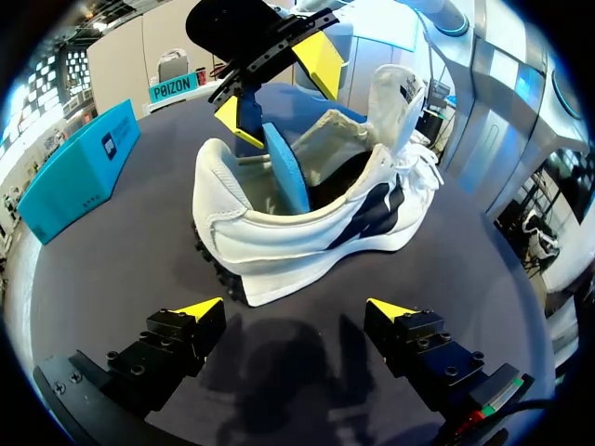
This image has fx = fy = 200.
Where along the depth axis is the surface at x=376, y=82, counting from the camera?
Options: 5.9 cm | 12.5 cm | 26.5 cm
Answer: 12.5 cm
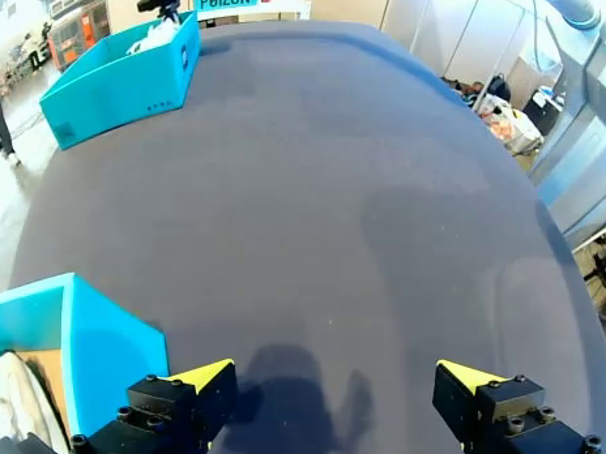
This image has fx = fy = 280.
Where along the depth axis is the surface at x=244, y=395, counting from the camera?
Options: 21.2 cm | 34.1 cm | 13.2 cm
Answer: 21.2 cm
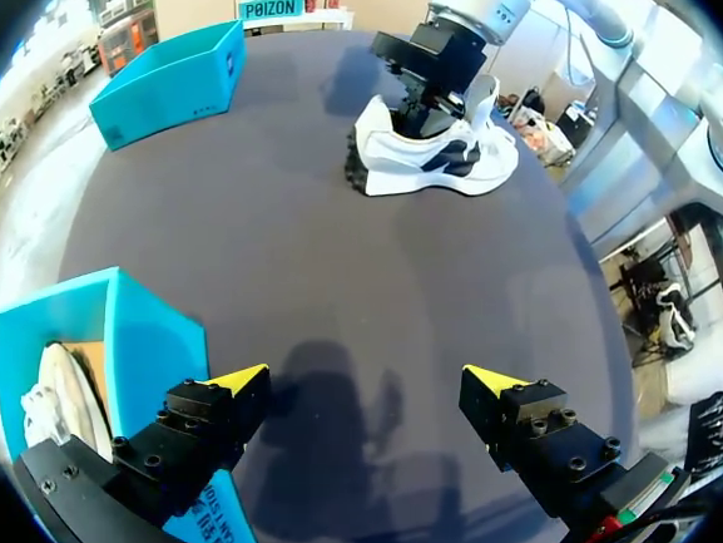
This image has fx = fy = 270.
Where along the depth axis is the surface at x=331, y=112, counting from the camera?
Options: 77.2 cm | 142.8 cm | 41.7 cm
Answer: 41.7 cm
